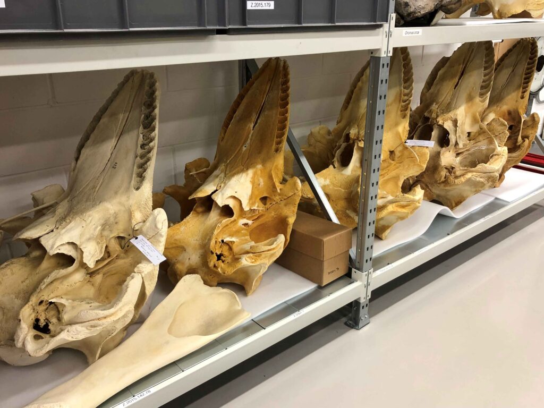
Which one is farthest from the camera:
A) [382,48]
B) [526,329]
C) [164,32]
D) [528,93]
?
[528,93]

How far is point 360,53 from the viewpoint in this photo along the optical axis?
2.01 metres

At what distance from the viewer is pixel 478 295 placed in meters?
1.61

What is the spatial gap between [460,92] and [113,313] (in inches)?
60.0

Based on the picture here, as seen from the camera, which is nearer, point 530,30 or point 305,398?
point 305,398

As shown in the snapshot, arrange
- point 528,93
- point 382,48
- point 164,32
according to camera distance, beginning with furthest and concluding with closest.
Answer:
point 528,93, point 382,48, point 164,32

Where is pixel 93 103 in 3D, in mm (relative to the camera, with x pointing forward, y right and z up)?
(1337, -527, 298)

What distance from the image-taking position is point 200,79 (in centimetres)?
152

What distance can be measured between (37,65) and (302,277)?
3.02 ft

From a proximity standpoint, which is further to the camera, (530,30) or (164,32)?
(530,30)

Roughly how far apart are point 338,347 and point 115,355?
2.22 feet

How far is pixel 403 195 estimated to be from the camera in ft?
4.81

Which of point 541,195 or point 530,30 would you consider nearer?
point 530,30

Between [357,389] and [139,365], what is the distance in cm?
59

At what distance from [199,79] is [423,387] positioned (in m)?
1.16

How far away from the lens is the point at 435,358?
1310 millimetres

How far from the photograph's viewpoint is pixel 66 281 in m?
0.95

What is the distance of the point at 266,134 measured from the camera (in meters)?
1.28

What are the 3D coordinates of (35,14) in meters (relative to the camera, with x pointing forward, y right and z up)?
(0.63, -0.33, 0.26)

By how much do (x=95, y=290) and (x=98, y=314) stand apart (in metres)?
0.16

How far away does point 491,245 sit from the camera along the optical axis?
6.42 feet

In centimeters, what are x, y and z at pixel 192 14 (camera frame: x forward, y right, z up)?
(76, -13, 32)

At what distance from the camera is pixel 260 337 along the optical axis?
1.11 m
